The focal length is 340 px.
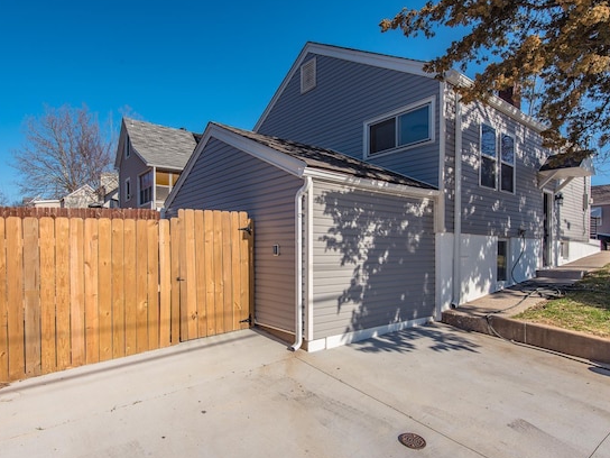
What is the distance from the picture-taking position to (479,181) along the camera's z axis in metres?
8.15

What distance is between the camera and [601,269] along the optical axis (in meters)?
10.2

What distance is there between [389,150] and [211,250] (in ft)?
16.1

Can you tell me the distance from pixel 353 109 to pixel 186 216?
5.61 metres

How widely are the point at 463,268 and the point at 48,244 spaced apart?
295 inches

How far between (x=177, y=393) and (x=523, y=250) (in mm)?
9664

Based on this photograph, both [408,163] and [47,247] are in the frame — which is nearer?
[47,247]

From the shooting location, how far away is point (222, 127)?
6.76 m

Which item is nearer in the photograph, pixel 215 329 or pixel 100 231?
pixel 100 231

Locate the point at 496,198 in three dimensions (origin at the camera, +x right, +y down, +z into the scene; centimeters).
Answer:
(470, -77, 874)

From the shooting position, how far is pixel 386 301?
6.09 meters

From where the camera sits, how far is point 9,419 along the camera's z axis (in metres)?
3.05

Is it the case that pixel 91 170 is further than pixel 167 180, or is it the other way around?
pixel 91 170

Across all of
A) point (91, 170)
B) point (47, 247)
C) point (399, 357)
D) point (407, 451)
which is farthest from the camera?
point (91, 170)

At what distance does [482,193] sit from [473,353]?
4298mm

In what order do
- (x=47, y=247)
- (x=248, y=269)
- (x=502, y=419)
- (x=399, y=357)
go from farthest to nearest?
(x=248, y=269), (x=399, y=357), (x=47, y=247), (x=502, y=419)

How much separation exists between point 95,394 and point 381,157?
7163 millimetres

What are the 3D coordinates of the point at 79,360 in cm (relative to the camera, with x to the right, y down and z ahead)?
(-286, 166, 423)

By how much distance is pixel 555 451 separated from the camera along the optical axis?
2.91m

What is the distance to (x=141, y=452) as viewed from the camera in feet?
8.78

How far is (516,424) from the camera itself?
3.30 metres

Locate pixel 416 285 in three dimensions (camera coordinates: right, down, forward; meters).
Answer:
(2.11, 1.07, 6.67)

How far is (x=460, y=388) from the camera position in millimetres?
4049
